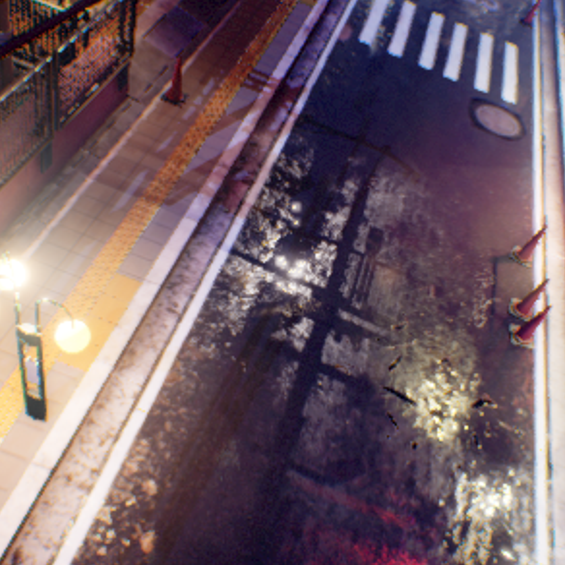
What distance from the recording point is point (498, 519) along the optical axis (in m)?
7.65

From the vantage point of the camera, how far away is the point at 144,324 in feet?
26.8

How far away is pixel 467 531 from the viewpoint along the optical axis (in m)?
7.45

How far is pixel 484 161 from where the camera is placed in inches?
501

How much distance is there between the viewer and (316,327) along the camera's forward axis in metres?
8.86

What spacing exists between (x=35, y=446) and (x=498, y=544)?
547cm

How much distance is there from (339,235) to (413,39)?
25.8 ft

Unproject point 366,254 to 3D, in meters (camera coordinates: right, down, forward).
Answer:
(1.40, -0.46, 10.08)

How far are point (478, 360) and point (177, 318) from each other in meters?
4.51

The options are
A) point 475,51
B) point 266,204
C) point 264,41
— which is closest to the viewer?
point 266,204

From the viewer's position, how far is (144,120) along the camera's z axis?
1048cm

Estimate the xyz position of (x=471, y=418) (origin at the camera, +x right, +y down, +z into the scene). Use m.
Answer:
(2.64, 1.89, 8.52)

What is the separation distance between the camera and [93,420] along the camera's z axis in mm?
7201

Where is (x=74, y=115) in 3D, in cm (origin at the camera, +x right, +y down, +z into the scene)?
(-278, -226, 844)

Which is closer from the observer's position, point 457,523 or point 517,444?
point 457,523

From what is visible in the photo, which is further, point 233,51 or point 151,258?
point 233,51

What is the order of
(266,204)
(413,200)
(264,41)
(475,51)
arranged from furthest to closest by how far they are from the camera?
(475,51) → (264,41) → (413,200) → (266,204)

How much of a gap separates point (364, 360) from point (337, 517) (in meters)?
2.28

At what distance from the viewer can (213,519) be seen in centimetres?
684

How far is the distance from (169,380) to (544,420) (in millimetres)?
5348

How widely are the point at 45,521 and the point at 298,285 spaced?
4.58 meters

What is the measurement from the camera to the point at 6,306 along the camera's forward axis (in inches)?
301
